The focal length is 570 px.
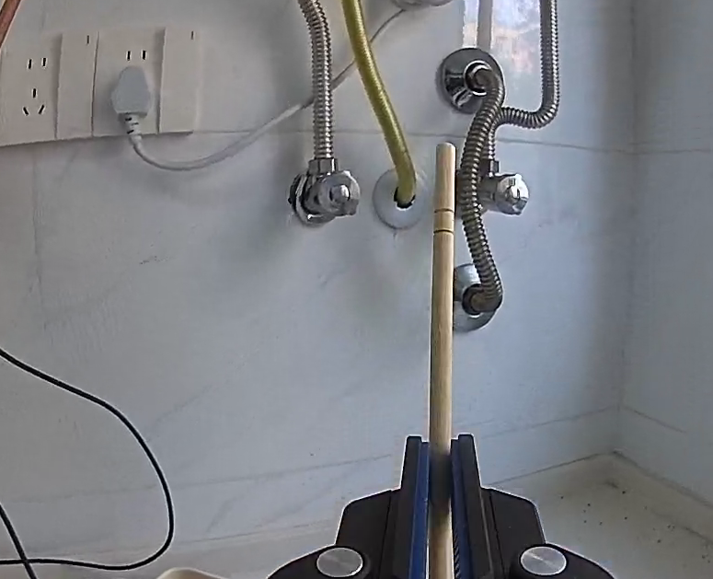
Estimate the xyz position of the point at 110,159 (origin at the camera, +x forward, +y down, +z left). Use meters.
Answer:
(0.419, -0.105, 0.200)

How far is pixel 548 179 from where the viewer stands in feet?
1.783

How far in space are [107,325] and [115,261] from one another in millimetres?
52

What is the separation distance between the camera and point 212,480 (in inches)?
19.00

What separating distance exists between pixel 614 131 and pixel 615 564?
45.8cm

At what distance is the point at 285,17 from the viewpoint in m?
0.441

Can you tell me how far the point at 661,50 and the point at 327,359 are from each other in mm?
482

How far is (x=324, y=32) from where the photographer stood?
1.387 ft

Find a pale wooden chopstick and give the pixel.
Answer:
(442, 306)

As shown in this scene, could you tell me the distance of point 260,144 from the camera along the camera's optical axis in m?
0.454

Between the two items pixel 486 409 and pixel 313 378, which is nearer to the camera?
pixel 313 378

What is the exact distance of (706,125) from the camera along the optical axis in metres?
0.474

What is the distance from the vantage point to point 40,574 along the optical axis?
429 mm

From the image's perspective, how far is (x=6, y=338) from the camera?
41.1cm

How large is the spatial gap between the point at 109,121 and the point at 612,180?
50.4cm

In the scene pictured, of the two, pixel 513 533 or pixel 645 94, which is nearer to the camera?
pixel 513 533

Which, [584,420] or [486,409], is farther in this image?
[584,420]

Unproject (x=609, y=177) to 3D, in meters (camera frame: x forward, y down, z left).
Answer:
(0.568, -0.126, -0.273)
